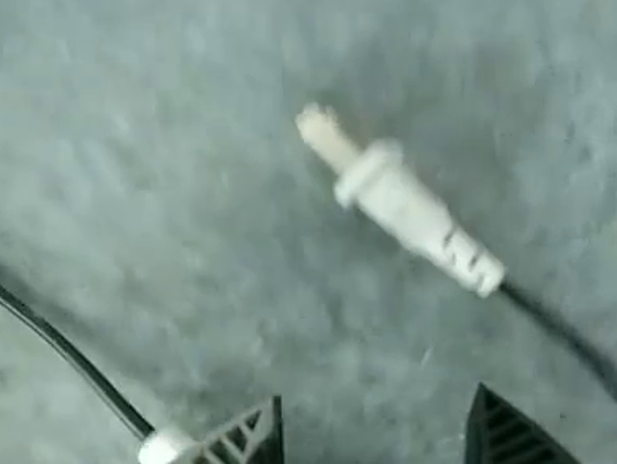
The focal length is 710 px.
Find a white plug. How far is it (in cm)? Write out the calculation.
Pixel: (377, 181)
Edges: (298, 127), (499, 261)
Size in the image = √((499 - 298)² + (261 - 127)²) = 242 px
Actual size ≈ 5.3 cm
Distance from the camera = focal length · actual size / size in the image = 710 · 5.3 / 242 = 15.5 cm
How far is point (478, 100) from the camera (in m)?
0.163
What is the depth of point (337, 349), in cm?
16.1
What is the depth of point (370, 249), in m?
0.162
